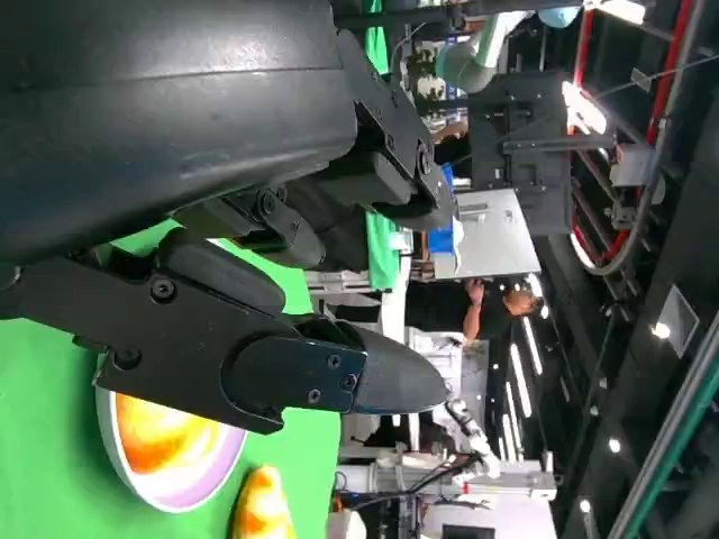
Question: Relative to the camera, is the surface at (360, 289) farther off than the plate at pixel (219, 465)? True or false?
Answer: true

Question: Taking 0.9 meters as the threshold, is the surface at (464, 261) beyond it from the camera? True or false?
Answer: true

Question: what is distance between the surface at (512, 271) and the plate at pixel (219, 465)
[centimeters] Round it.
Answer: 134

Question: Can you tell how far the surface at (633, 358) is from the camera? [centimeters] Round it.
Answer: 443

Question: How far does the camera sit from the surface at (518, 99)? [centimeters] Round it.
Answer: 253

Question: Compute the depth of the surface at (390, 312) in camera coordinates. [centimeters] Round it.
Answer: 139

